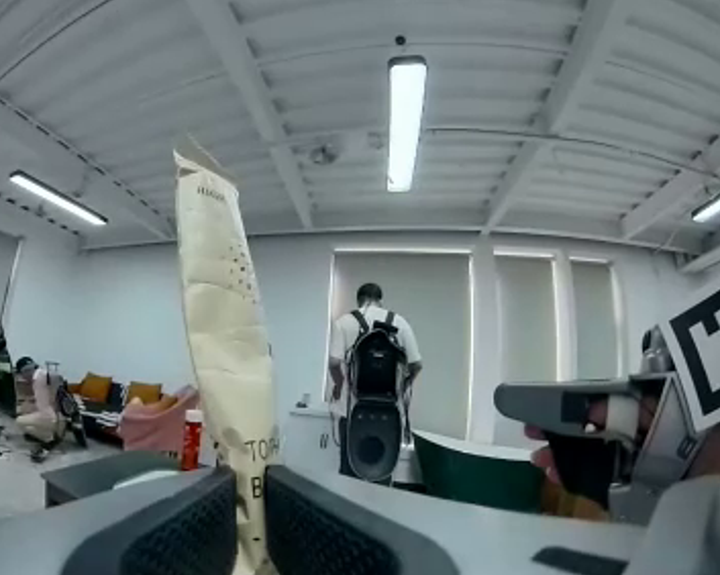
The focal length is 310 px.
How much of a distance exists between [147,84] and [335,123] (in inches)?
53.64

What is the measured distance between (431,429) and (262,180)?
312.7cm

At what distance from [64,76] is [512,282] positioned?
4.534 m

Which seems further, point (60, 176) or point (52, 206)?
point (52, 206)

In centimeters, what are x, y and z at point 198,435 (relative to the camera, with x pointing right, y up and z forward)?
(-51.6, -50.5, 86.2)

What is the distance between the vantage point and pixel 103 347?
3.192 m

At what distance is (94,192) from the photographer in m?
2.295

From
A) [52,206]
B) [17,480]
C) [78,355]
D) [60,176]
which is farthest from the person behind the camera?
[78,355]

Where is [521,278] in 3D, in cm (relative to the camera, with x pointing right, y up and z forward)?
(186.9, 12.5, 366.2)

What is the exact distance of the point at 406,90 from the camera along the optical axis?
5.174ft

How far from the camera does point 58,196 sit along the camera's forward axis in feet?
6.366

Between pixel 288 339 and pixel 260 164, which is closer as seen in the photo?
pixel 260 164

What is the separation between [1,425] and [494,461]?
5058 millimetres

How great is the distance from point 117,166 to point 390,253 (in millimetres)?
3119

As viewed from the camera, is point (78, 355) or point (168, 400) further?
point (78, 355)

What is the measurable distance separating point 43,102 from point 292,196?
2.261 meters

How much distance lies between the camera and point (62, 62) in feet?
3.711

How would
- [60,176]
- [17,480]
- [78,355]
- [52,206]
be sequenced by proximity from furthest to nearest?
1. [78,355]
2. [52,206]
3. [60,176]
4. [17,480]

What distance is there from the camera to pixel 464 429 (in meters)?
3.278

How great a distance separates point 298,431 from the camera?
8.502 ft

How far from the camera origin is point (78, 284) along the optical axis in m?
3.440

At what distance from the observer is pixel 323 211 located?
3.549 metres

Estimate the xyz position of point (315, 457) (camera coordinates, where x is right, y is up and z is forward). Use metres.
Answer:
(-0.327, -1.527, 2.531)
